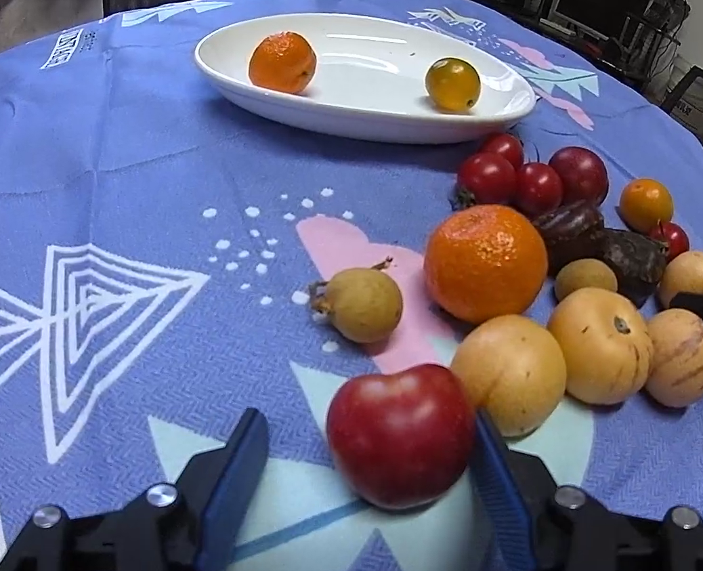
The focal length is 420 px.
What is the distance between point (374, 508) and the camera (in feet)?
0.338

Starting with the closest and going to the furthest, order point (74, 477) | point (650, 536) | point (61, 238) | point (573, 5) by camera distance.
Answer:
point (650, 536) < point (74, 477) < point (61, 238) < point (573, 5)

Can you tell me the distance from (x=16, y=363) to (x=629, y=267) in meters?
0.261

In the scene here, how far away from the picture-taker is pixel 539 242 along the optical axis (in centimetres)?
14.3

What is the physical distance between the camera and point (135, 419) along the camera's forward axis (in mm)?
111

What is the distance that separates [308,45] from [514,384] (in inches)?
9.08

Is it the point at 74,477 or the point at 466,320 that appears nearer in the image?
the point at 74,477

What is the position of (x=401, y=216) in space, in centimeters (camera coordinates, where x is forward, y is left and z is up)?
(19.5, -2.3, 3.3)

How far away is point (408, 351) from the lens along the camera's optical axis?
14.4 centimetres

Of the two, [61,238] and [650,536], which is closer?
[650,536]

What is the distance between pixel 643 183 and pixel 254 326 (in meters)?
0.241

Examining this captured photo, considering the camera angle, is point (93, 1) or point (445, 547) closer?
point (445, 547)

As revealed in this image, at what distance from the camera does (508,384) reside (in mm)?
112

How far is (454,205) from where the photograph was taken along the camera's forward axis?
206mm

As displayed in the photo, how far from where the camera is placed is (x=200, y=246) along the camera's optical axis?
6.52 inches

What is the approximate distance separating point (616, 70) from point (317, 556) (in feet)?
4.744

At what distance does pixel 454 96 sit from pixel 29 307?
26.9 cm

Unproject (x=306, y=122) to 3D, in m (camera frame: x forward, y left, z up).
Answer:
(0.207, 0.024, 0.086)

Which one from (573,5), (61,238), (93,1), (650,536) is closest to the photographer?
(650,536)

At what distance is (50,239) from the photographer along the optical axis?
0.508 ft

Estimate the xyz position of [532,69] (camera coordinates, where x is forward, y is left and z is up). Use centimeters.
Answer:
(43.2, -22.1, 27.2)

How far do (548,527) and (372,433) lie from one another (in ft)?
0.150

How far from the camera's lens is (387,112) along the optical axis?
19.0 cm
